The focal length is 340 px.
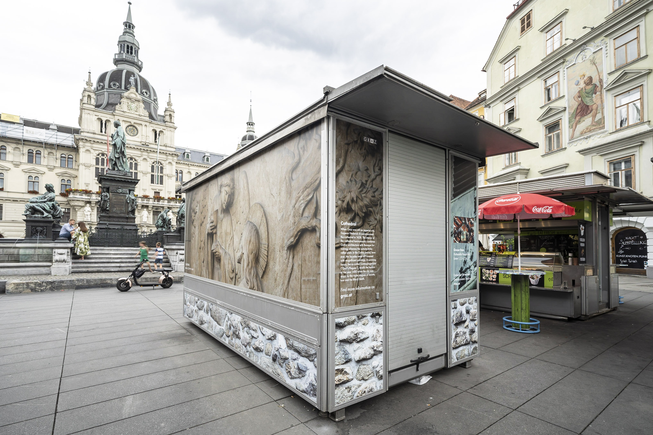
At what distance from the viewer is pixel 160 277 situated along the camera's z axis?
12.6 metres

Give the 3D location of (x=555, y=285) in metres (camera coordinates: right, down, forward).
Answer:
(5.28, 1.57, 7.89)

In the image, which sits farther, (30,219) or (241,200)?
(30,219)

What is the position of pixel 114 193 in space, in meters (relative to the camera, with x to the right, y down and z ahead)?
(-13.14, -1.48, 21.25)

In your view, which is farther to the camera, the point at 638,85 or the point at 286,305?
the point at 638,85

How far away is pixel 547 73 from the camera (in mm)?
21172

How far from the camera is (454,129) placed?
4.03 m

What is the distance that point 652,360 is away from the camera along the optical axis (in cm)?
495

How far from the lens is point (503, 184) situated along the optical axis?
10.5 metres

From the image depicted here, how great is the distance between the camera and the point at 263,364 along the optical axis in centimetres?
420

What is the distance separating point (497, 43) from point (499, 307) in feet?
80.9

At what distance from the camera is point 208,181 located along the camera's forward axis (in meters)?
6.24

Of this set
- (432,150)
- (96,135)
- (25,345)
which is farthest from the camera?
(96,135)

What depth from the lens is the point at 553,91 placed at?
20.8 metres

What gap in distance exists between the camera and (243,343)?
185 inches

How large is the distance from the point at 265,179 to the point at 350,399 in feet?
8.72

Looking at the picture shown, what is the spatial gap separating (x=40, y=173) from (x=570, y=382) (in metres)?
67.3

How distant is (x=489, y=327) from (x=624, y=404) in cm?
344

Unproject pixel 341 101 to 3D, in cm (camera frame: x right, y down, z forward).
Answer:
(14, -108, 320)

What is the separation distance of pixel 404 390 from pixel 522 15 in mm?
28220

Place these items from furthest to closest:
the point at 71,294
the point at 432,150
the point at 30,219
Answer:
the point at 30,219 → the point at 71,294 → the point at 432,150

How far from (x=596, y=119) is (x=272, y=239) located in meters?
21.3

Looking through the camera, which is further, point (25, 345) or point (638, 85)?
point (638, 85)
